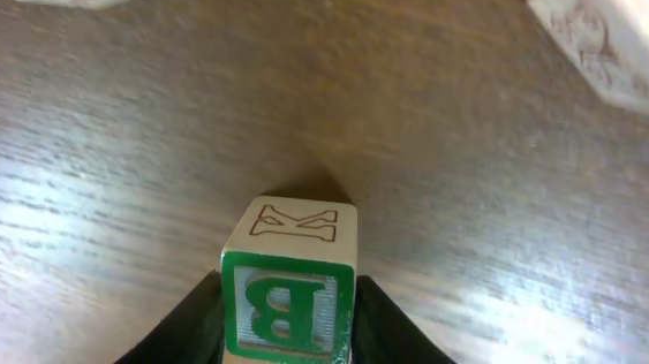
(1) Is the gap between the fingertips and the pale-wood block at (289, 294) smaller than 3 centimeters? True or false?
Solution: True.
